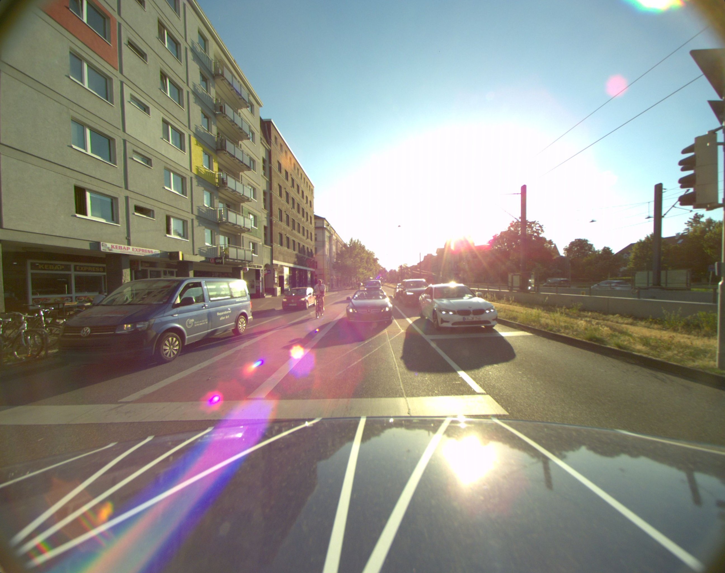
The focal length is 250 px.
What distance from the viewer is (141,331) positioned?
5013 mm

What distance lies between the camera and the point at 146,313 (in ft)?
17.6

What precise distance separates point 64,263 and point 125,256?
253cm

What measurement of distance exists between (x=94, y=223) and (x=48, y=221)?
5.12 ft

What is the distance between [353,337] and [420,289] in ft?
30.1

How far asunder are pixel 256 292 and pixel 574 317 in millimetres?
26436

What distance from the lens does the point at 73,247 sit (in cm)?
1045

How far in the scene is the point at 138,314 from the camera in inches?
209

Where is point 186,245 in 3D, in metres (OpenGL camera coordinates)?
(-11.51, 2.83, -16.49)

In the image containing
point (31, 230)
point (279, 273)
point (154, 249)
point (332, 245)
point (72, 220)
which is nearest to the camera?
point (31, 230)

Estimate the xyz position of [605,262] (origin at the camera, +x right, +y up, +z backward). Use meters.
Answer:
(35.93, 3.93, -37.79)

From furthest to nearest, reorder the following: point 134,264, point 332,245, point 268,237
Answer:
point 332,245 > point 268,237 > point 134,264

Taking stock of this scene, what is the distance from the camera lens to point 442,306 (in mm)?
8184

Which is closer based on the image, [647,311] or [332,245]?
[647,311]

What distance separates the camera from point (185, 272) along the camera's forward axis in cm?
1689

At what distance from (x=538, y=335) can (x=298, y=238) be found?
37344mm

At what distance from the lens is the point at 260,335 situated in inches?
356

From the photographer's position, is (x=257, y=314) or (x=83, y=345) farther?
(x=257, y=314)

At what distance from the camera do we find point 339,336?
27.5 feet

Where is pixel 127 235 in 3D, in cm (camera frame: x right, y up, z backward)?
(-1179, 269, -1270)

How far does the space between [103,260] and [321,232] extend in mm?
50301

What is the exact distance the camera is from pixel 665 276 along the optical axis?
15.1 meters

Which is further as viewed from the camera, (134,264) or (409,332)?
(134,264)
